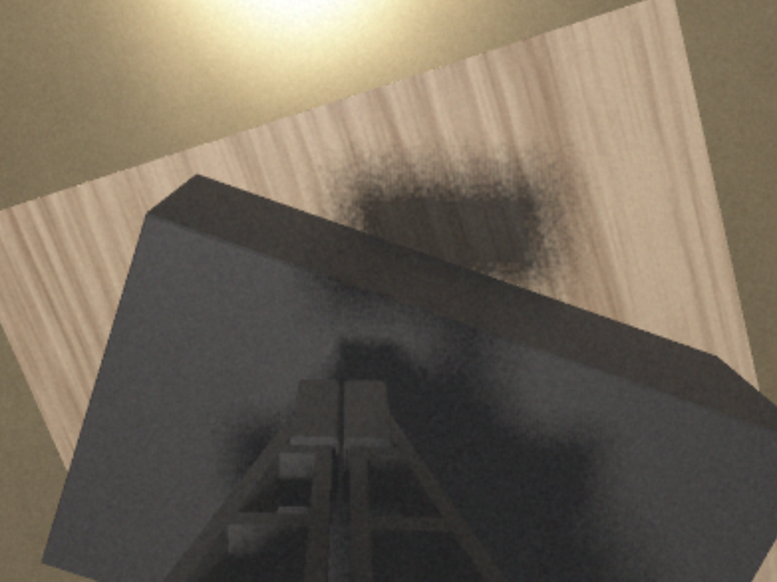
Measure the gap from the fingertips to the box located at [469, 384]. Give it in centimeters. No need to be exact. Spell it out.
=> Seven centimetres.
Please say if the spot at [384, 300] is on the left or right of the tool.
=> Right.
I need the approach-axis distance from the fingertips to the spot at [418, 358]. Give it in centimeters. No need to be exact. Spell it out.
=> Six centimetres.
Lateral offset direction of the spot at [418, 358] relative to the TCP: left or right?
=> Right.
